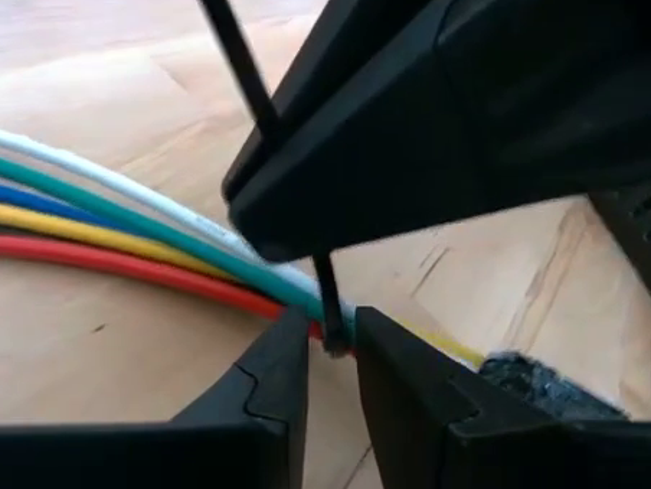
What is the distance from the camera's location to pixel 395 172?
0.065 m

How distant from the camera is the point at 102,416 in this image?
98 millimetres

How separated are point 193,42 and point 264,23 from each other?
0.052m

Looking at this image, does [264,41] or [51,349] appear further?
[264,41]

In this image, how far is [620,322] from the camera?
21.6cm

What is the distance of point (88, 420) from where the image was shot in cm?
9.7

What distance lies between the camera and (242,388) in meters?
0.065

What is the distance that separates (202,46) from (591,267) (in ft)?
0.689

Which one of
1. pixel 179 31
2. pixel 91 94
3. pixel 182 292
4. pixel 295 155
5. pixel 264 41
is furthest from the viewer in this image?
pixel 264 41

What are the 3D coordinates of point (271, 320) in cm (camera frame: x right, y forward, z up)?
(-1.6, 13.3, -2.2)

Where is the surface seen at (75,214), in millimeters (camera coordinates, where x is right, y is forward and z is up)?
(-66, 118, 8)

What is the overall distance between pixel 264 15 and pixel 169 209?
160 mm

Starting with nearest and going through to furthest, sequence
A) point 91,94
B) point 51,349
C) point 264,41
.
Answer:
point 51,349
point 91,94
point 264,41

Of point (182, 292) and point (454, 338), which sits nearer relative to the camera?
point (182, 292)

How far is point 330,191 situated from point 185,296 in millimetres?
72

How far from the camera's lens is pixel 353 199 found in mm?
68

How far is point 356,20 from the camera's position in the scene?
69 millimetres

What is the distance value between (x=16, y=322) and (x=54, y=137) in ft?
0.207

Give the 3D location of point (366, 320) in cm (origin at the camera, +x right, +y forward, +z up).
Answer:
(0.8, 9.5, -1.5)

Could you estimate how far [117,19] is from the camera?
18.7 cm

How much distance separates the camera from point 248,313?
0.431 feet

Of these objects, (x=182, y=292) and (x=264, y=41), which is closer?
(x=182, y=292)
